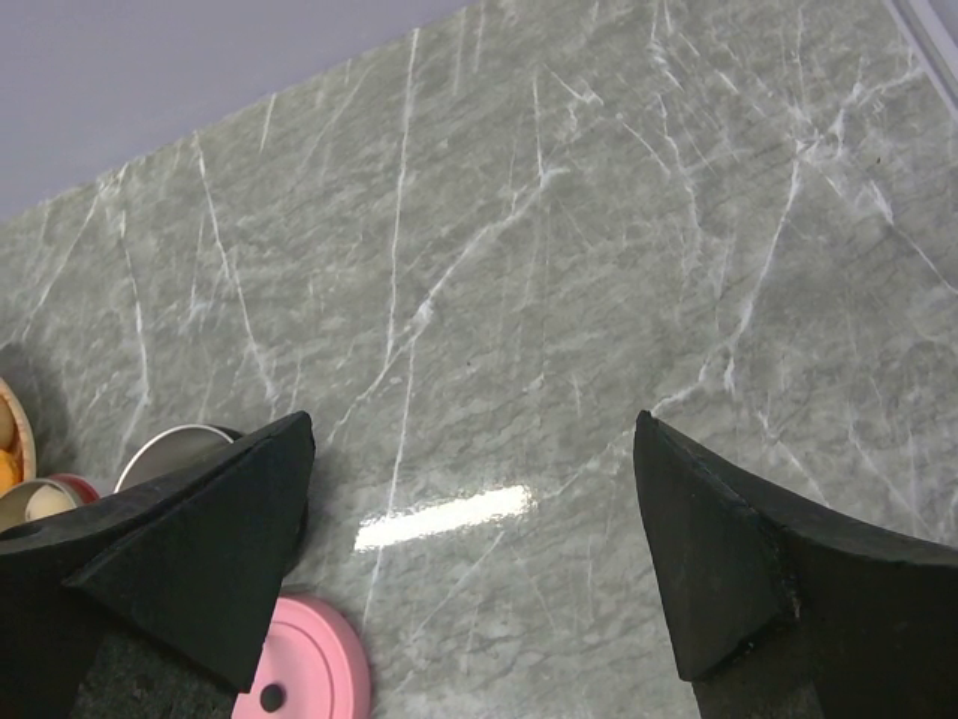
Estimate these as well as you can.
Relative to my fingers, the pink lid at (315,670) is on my left.
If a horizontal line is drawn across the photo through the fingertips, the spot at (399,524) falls below it.
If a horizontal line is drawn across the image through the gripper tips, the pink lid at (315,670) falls below it.
